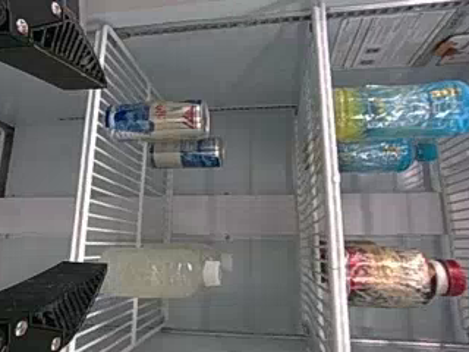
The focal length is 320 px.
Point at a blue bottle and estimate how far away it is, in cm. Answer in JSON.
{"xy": [431, 110], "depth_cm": 34.9}
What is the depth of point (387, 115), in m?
0.356
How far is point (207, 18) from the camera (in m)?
0.429
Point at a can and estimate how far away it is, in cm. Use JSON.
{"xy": [179, 154], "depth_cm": 54.9}
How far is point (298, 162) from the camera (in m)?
0.665
